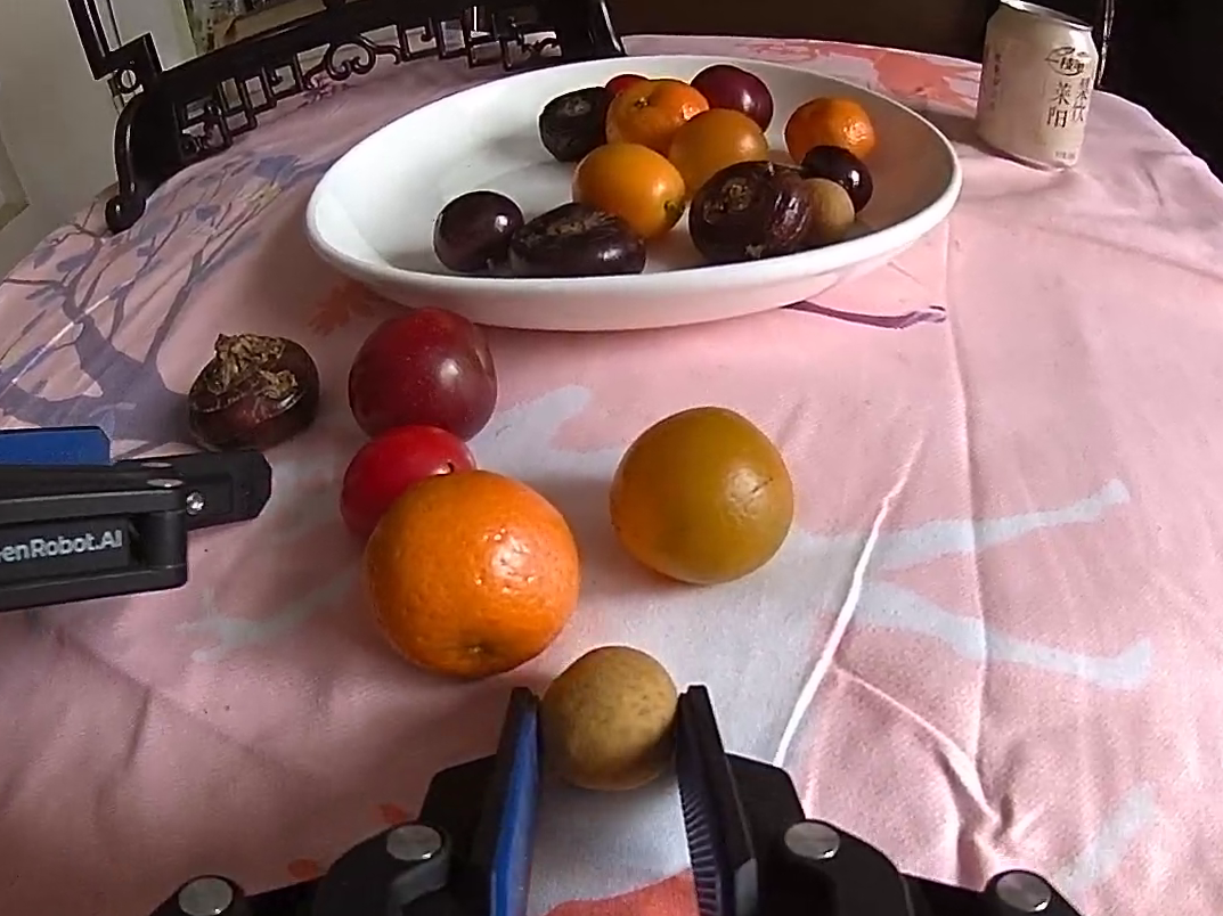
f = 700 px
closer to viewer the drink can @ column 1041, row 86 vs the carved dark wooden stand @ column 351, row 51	the drink can
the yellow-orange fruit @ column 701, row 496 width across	37 millimetres
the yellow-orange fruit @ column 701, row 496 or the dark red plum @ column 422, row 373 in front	the yellow-orange fruit
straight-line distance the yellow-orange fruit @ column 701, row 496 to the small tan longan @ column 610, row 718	46 millimetres
